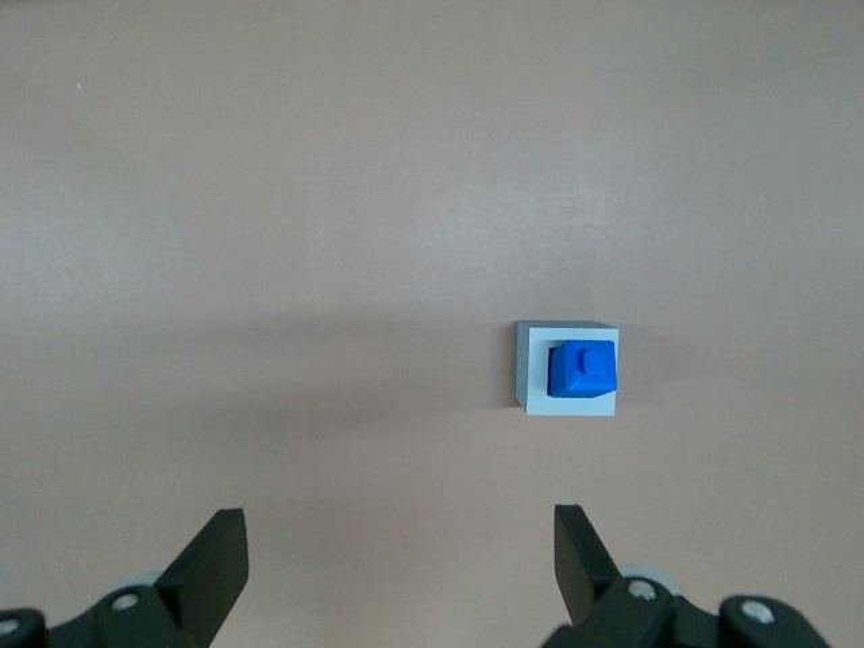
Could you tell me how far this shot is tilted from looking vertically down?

6°.

